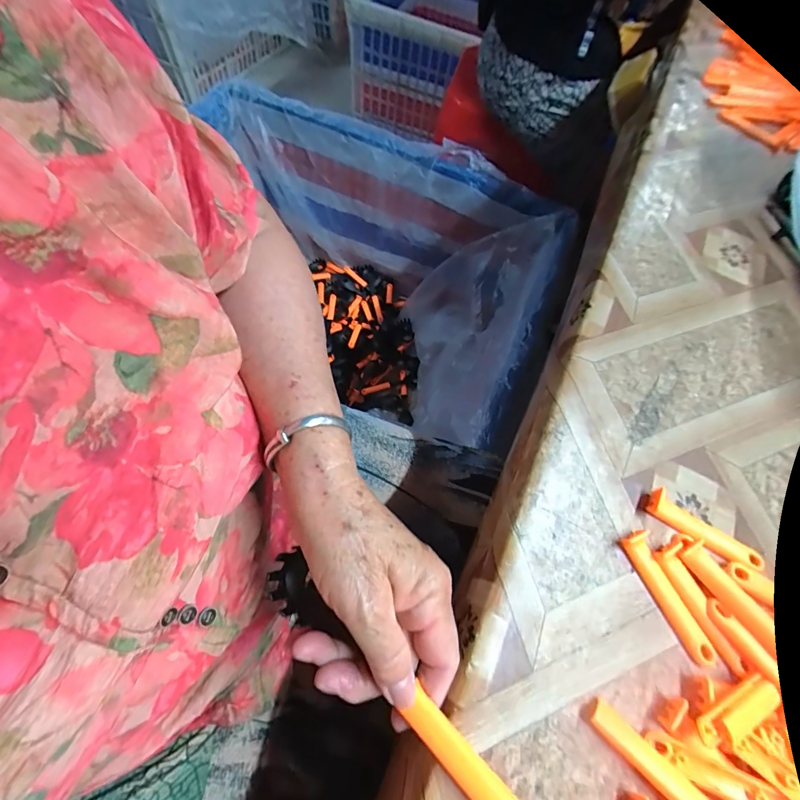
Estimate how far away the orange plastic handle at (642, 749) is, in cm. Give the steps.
Endpoints: (589, 704), (691, 799)
True span: about 6.9 cm
Span in the image = sqrt((691 - 589)^2 + (799 - 704)^2) = 139 px
Focal length: about 400 px
Depth = focal length * true span / span in the image = 400 * 6.9 / 139 = 19.9 cm
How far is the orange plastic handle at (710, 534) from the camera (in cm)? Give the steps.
Endpoints: (647, 494), (759, 571)
True span: about 8.6 cm
Span in the image = sqrt((759 - 647)^2 + (571 - 494)^2) = 136 px
Depth = focal length * true span / span in the image = 400 * 8.6 / 136 = 25.3 cm
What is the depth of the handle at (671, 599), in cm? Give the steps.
Endpoints: (630, 532), (710, 666)
True span: about 9.2 cm
Span in the image = sqrt((710 - 630)^2 + (666 - 532)^2) = 156 px
Depth = focal length * true span / span in the image = 400 * 9.2 / 156 = 23.6 cm
